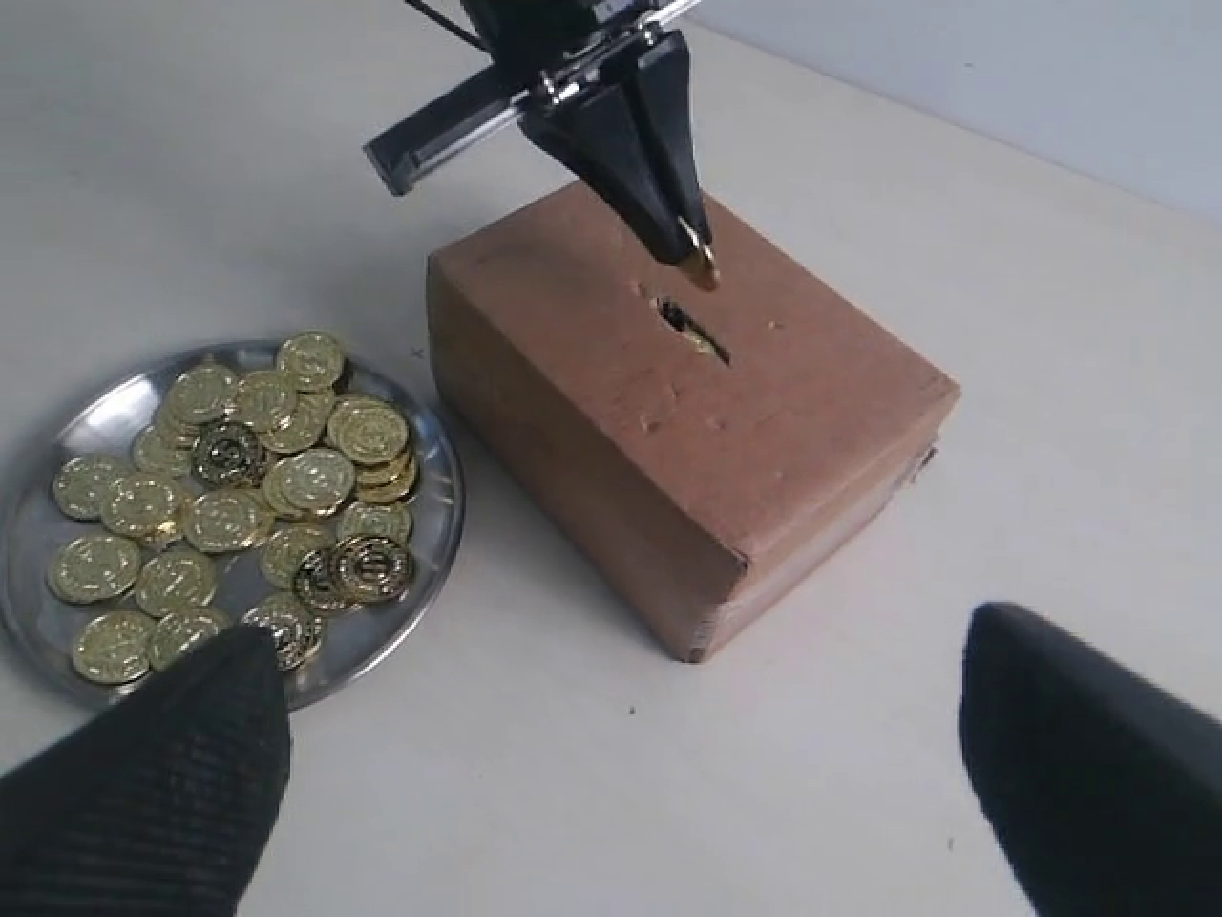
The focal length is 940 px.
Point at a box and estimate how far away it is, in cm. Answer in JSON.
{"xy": [711, 438], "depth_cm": 36.4}
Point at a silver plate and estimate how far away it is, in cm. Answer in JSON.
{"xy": [44, 625], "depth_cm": 40.4}
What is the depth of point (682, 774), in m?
0.39
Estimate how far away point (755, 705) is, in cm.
41.1
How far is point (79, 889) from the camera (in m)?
0.08
